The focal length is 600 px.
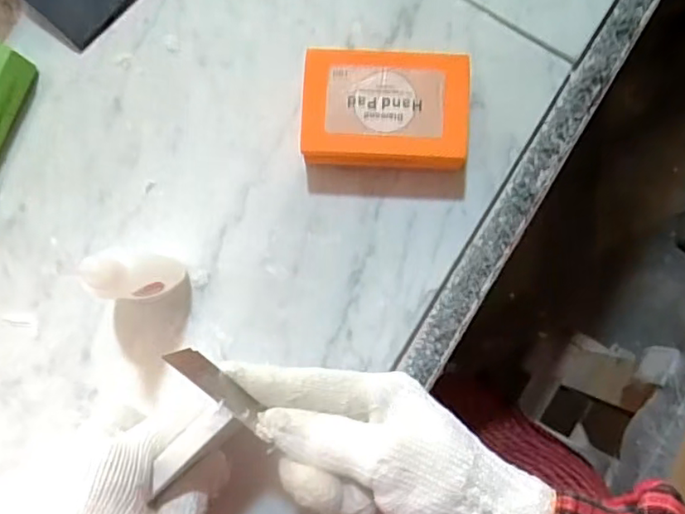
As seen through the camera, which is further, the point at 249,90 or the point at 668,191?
the point at 668,191

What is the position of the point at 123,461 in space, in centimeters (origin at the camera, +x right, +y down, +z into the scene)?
(-9.2, 8.6, 25.7)

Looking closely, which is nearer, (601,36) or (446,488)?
(446,488)

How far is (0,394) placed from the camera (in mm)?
351

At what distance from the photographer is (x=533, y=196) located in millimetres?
371

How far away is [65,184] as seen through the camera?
1.195 ft

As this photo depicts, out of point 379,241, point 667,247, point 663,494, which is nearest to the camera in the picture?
point 663,494

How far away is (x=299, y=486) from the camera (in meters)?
0.27

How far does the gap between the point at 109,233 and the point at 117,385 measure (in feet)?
0.29

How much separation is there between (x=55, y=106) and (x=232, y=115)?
108 millimetres

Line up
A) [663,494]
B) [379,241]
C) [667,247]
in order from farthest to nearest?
[667,247] → [379,241] → [663,494]

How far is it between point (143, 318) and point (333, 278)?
0.370ft

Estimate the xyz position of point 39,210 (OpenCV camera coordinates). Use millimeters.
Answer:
(-180, -28, 362)

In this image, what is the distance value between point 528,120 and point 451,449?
20.3cm

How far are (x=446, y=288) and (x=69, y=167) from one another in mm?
237

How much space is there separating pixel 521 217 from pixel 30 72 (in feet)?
1.02

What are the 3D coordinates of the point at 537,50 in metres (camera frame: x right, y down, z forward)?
(0.119, -0.126, 0.364)

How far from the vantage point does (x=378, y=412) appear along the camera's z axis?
28.8 cm

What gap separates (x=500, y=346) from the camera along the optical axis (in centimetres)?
114.0

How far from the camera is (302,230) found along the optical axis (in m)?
0.36

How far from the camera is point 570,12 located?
1.198 feet

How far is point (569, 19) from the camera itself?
1.195ft

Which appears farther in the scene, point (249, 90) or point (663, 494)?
point (249, 90)
